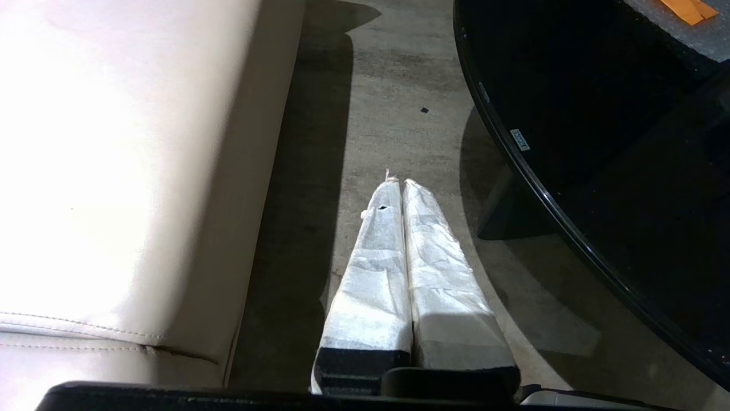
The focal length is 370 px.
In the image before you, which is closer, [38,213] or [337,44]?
[38,213]

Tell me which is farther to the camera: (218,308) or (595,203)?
(218,308)

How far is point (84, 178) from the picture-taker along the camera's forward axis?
30.2 cm

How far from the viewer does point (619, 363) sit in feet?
2.31

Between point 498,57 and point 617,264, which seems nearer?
point 617,264

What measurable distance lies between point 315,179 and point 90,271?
576mm

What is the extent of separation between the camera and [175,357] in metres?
0.31

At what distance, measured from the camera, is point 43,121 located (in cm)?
31.9

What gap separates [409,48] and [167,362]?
99.5 cm

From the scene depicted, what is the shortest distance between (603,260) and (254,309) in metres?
0.57

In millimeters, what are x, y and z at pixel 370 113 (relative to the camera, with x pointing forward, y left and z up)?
(932, -14, 243)

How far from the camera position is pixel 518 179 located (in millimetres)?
353

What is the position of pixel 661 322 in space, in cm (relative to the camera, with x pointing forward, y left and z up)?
(29.2, -23.5, -8.9)

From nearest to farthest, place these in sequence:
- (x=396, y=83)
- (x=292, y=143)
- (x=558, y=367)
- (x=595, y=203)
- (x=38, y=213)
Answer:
1. (x=38, y=213)
2. (x=595, y=203)
3. (x=558, y=367)
4. (x=292, y=143)
5. (x=396, y=83)

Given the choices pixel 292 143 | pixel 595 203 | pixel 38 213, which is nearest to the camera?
pixel 38 213

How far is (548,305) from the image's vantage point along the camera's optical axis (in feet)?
2.42

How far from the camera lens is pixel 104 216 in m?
0.29

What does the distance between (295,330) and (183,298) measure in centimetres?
40.4

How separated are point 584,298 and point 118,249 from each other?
31.80 inches

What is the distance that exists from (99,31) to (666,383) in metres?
1.02

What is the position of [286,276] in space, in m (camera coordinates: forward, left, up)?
(0.725, 0.155, -0.128)

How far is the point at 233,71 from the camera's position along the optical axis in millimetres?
381

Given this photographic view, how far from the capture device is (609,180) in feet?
1.15
